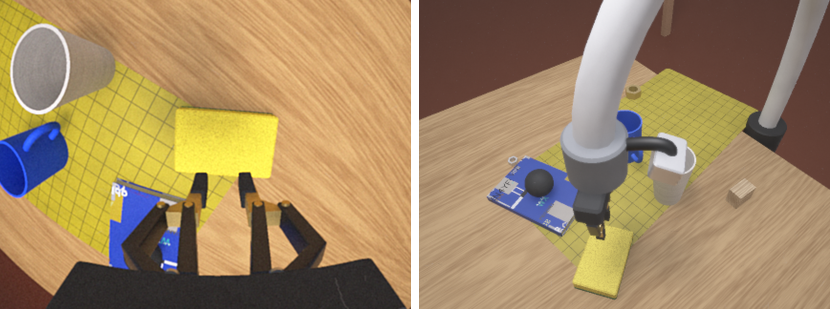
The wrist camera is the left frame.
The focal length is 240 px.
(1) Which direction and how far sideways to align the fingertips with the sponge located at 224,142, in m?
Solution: right: 0.002 meters
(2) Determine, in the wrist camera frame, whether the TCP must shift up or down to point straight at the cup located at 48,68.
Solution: up
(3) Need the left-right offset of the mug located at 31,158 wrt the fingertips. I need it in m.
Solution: left: 0.224 meters
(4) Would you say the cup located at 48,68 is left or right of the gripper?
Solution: left
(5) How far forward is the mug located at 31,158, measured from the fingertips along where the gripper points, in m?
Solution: 0.046 meters
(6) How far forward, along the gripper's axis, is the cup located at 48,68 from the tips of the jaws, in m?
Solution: 0.060 meters
